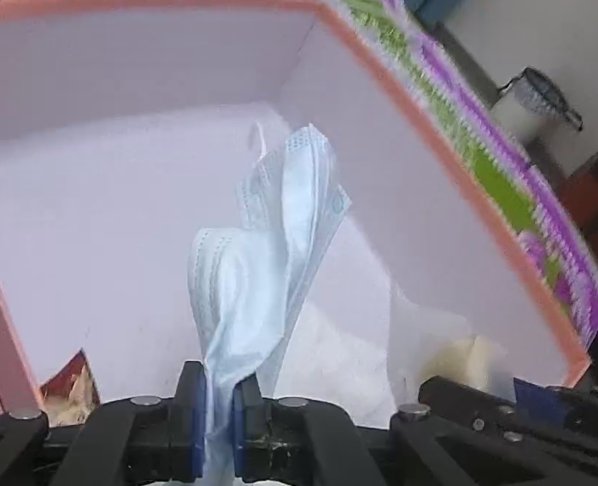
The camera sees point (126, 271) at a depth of 33.5 cm.
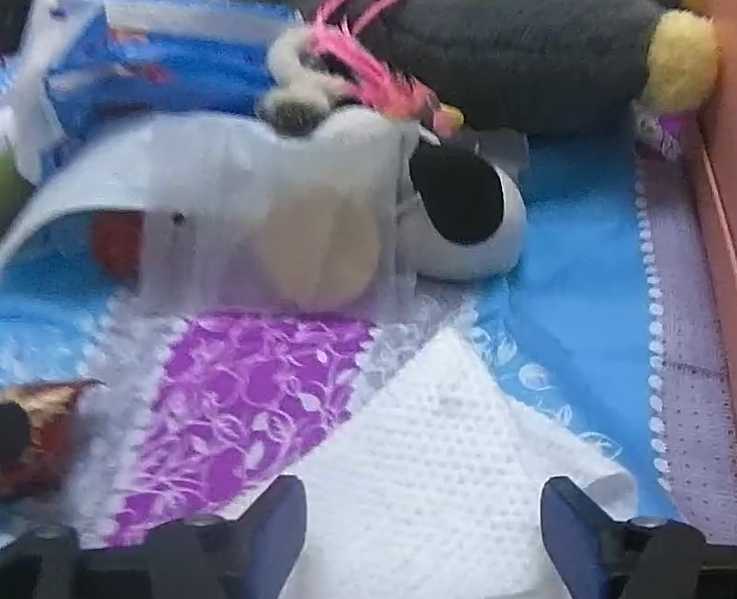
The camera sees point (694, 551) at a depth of 7.9 cm.
